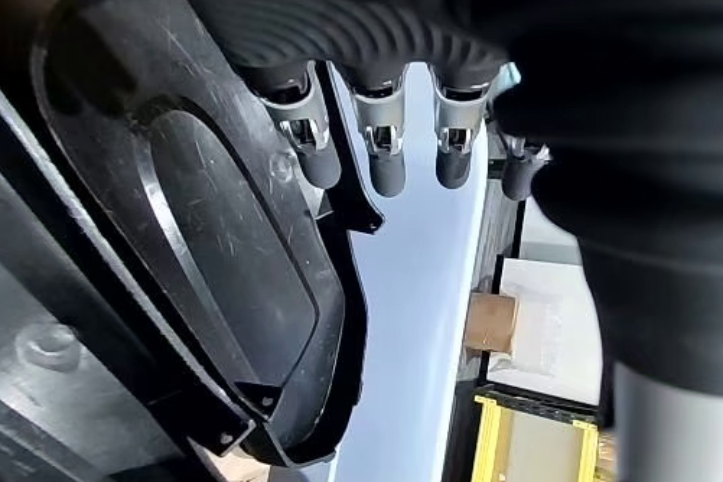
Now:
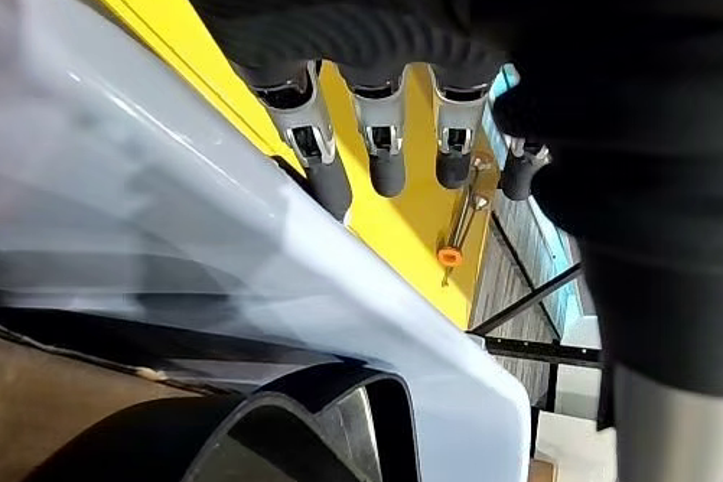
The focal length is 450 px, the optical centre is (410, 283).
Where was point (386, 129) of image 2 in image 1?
on the gripper
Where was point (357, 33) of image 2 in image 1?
on the gripper
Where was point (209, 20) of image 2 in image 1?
on the gripper
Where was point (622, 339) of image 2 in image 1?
on the gripper
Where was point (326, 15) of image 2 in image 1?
on the gripper
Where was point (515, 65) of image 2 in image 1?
on the gripper
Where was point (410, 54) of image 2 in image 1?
on the gripper
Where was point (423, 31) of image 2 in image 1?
on the gripper
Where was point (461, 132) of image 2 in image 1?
on the gripper
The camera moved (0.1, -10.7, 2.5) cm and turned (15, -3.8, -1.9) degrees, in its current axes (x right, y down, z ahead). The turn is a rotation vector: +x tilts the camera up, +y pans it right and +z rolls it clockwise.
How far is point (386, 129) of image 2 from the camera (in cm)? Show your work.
Same point in image 1: it moves with the camera, so can't triangulate
Estimated depth ≈ 16.3 cm
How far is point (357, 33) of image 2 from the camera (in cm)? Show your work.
Same point in image 1: it moves with the camera, so can't triangulate
Estimated depth ≈ 7.9 cm
